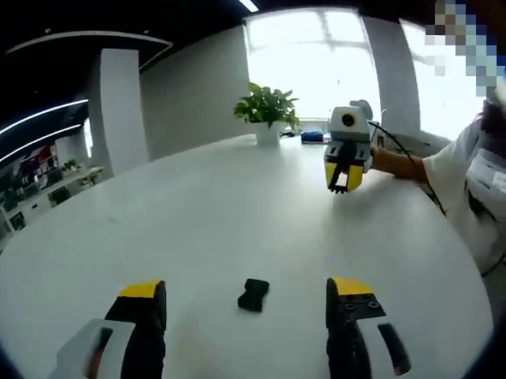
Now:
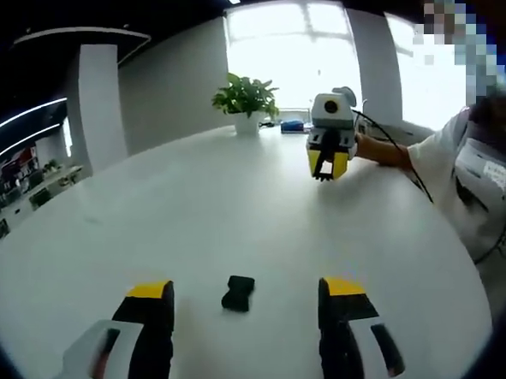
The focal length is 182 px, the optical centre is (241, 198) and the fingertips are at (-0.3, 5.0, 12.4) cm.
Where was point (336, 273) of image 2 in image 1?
[346, 276]
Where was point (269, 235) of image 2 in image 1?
[285, 243]
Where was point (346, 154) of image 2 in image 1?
[361, 167]
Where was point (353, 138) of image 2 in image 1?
[368, 151]
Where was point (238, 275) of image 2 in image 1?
[254, 278]
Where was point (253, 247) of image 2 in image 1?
[269, 253]
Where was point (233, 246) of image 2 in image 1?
[250, 252]
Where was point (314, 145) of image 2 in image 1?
[331, 157]
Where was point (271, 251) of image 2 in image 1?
[286, 257]
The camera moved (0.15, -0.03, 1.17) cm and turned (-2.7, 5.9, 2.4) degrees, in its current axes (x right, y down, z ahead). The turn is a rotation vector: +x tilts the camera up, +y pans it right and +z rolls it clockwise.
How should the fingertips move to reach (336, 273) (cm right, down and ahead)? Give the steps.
Same point in image 1: (346, 276)
Lens distortion: too large to triangulate
Depth ≈ 13.8 cm
Right of the camera ≈ 8.5 cm
Down from the camera ≈ 6.7 cm
Offset = (right, down, depth) - fingertips = (8.5, 6.7, 13.8) - (-0.3, 5.0, 12.4) = (8.8, 1.7, 1.4) cm
Between the fingers? no
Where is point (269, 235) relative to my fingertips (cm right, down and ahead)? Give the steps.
Same point in image 1: (285, 243)
Lens distortion: small
With the camera's turn undone = (285, 243) rotated by (2.7, -5.9, -2.4) degrees = (267, 232)
Disparity in y = 232 - 235 = -3 px, too small to triangulate
Depth ≈ 20.0 cm
Right of the camera = (x - centre x) · depth / focal length = (269 - 241) · 20.0 / 182 = 3.1 cm
Down from the camera = (y - centre y) · depth / focal length = (235 - 198) · 20.0 / 182 = 4.1 cm
Offset = (right, down, depth) - fingertips = (3.1, 4.1, 20.0) - (-0.3, 5.0, 12.4) = (3.4, -0.9, 7.6) cm
Between the fingers? no
